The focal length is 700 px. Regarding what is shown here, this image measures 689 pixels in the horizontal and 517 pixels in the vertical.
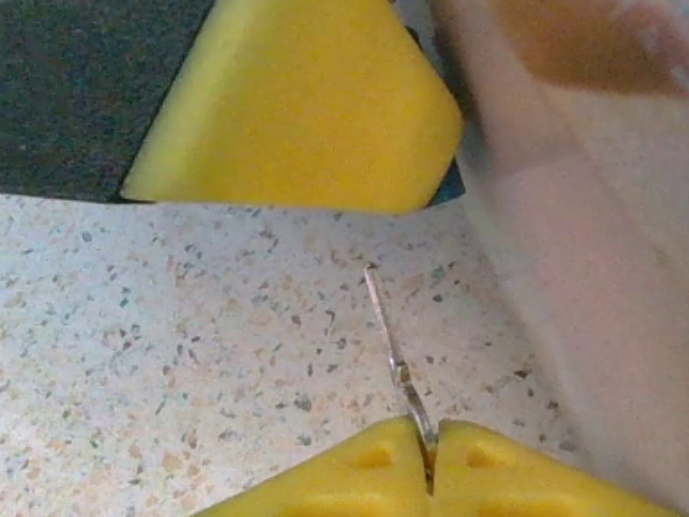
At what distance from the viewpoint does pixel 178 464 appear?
16.5cm

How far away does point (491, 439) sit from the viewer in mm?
85

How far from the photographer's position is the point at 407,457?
3.22 inches

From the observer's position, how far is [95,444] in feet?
0.576

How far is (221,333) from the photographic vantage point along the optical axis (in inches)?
6.97

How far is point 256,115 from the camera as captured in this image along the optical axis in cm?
7.3

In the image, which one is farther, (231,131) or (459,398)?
(459,398)

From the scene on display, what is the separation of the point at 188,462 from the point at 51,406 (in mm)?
45

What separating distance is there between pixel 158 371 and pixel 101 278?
0.038m

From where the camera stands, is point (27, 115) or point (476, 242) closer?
point (27, 115)

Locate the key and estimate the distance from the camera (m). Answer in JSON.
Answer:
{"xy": [396, 344], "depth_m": 0.158}

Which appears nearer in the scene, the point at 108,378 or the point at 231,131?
the point at 231,131

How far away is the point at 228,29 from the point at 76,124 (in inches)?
0.67

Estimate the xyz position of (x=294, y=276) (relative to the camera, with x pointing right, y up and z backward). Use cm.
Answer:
(-1.2, -0.4, -17.7)

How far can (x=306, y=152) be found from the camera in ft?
0.259

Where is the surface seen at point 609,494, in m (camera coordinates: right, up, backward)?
(0.027, -0.024, -0.070)

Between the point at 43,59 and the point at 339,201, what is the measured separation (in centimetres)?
3.5

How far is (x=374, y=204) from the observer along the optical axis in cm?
8.9
